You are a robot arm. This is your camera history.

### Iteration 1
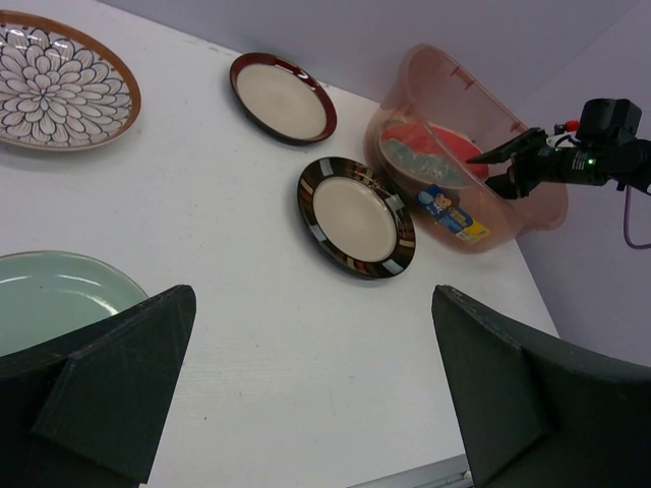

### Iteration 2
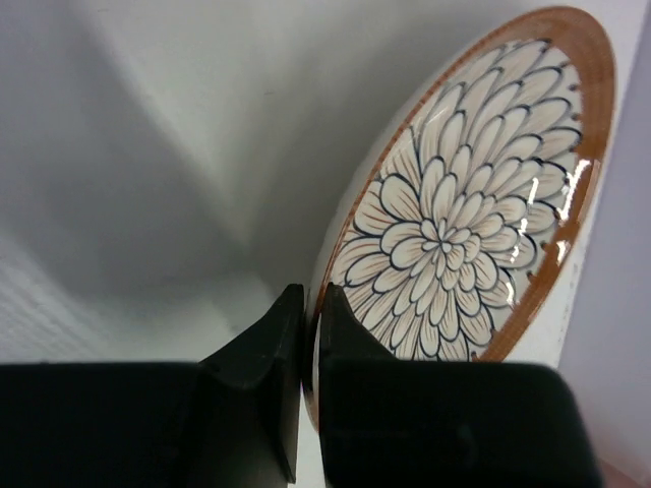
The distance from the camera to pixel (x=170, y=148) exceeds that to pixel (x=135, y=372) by 3.4in.
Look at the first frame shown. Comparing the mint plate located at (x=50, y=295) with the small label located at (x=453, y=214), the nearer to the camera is the mint plate.
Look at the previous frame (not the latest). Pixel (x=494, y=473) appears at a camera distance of 3.8in.
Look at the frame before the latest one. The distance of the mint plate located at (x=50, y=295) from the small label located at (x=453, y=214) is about 22.3in.
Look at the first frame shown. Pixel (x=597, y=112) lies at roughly 21.7in from the camera.
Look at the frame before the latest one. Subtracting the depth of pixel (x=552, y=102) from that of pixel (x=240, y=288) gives -16.7in.
